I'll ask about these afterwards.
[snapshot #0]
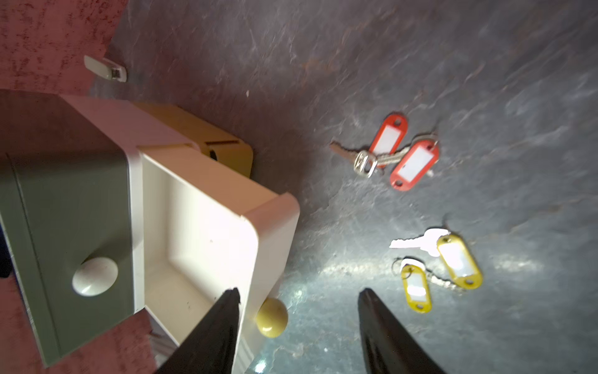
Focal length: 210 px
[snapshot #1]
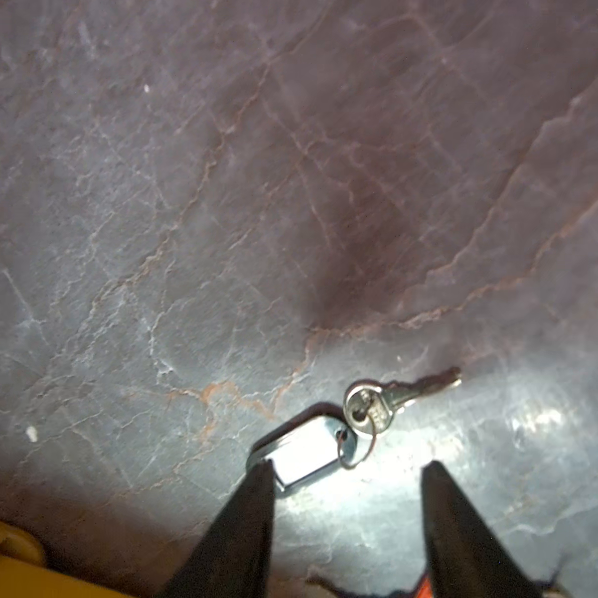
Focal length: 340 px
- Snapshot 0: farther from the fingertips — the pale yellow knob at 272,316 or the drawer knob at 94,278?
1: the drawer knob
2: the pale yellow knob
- 1: the drawer knob
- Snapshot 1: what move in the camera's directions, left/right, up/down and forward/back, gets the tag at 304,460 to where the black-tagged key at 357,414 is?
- Right: 2.0 centimeters, up: 1.8 centimeters, back: 0.6 centimeters.
